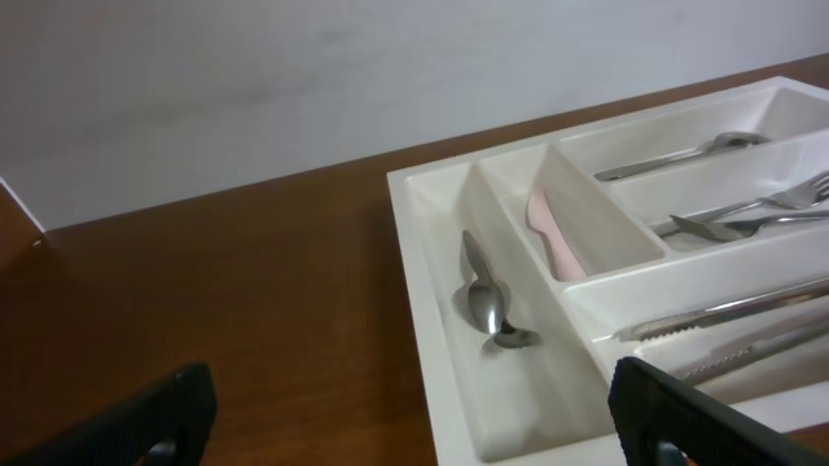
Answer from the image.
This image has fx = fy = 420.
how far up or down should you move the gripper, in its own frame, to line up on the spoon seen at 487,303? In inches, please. 4.5 inches down.
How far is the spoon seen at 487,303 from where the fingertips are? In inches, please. 8.9 inches.
